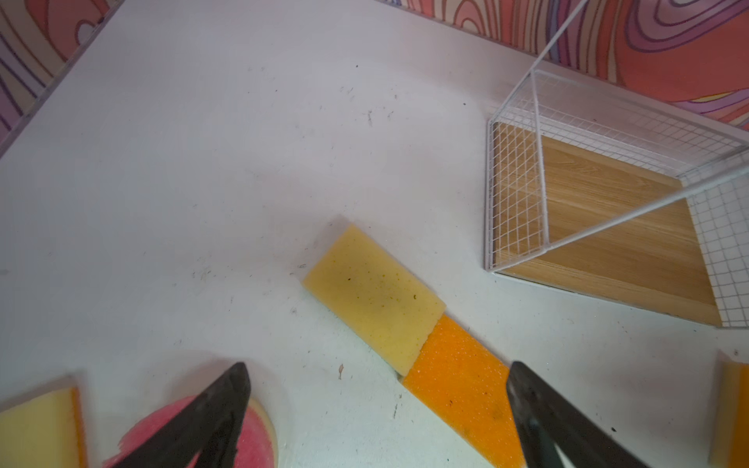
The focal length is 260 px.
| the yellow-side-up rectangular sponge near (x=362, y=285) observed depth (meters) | 0.232 |
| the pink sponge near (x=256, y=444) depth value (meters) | 0.169 |
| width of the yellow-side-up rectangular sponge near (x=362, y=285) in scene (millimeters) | 69 |
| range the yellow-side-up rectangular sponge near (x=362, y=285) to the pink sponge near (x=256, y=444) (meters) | 0.124 |
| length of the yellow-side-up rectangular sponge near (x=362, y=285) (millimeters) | 113 |
